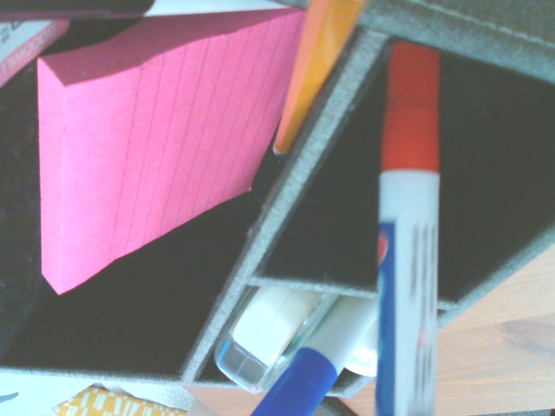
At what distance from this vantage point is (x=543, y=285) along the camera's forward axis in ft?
0.855

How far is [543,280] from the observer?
0.258m

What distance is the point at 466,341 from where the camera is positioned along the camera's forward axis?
12.04 inches

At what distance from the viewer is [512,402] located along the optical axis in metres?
0.331

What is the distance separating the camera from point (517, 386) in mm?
319

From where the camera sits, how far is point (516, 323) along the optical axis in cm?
28.4

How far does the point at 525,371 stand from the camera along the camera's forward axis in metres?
0.308

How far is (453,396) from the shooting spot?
34.6cm

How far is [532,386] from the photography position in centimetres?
31.5
